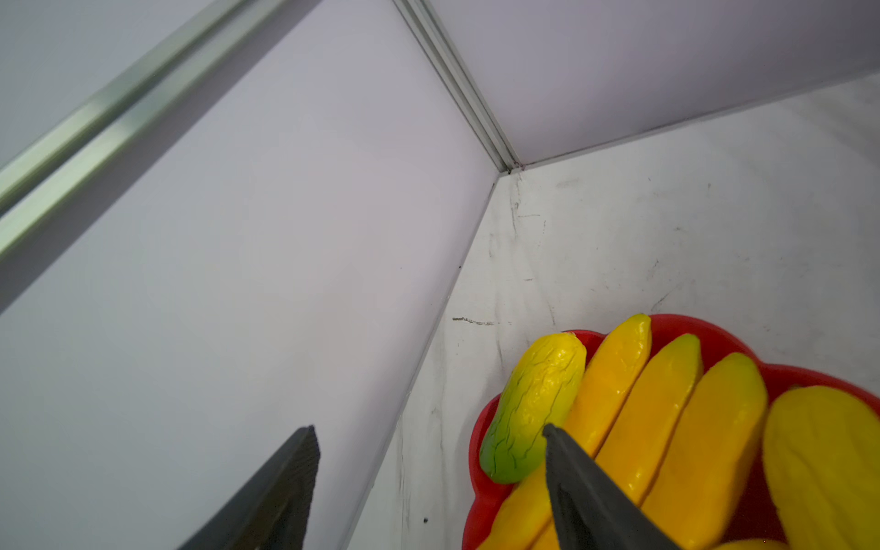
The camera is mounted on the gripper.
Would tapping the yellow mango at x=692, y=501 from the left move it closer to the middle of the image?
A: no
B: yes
A
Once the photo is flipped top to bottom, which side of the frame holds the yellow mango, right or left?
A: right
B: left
A
